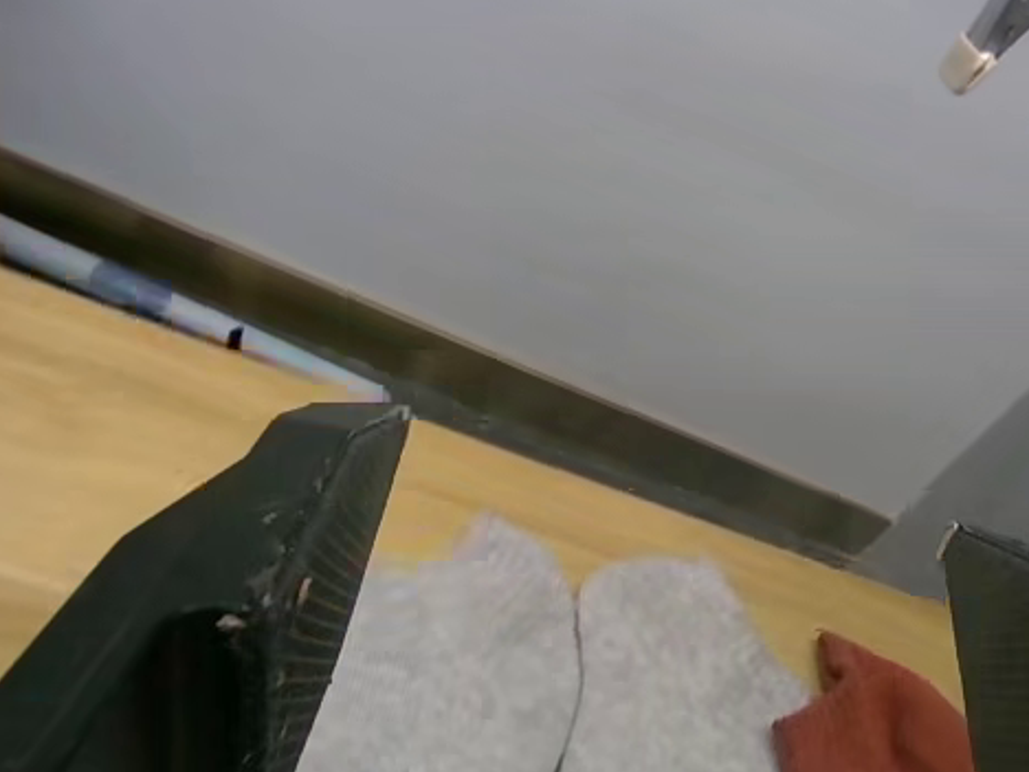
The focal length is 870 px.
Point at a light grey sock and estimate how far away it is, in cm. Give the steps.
Location: (684, 685)
Edge pixels: (582, 700), (770, 722)
Size in the image = sqrt((770 - 582)^2 + (722 - 700)^2) = 189 px
Actual size: about 5.7 cm
Distance from the camera = focal length * actual size / size in the image = 870 * 5.7 / 189 = 26.2 cm
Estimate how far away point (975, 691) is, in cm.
9.4
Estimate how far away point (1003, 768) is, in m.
0.09
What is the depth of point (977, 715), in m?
0.09
